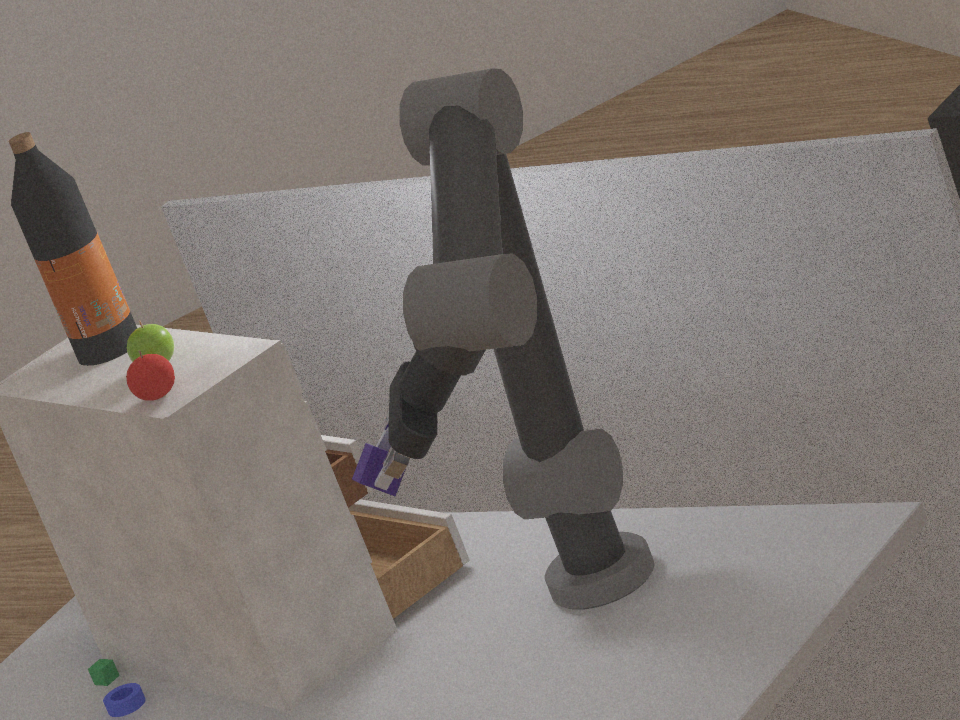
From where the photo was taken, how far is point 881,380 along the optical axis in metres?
4.919

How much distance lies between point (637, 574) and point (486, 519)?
1.326 feet

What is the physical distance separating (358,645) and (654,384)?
2.061 ft

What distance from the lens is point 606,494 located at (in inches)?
183.41

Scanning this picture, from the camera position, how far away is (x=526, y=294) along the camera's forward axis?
420.3 centimetres

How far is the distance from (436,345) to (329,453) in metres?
0.639

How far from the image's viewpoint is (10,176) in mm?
7922

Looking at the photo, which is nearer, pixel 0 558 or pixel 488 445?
pixel 488 445

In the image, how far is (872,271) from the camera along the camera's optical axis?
4.834 meters

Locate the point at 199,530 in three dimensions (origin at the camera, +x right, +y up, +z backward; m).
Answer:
(-0.351, -0.213, -4.645)

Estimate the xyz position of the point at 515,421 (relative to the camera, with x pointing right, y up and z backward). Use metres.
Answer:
(0.045, -0.077, -4.657)

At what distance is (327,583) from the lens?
4.746m

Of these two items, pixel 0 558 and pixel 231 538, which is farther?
pixel 0 558

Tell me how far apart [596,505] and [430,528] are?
0.347 m

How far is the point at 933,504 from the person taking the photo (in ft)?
16.341

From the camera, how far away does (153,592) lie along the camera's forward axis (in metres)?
4.819

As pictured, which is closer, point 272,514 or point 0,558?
point 272,514

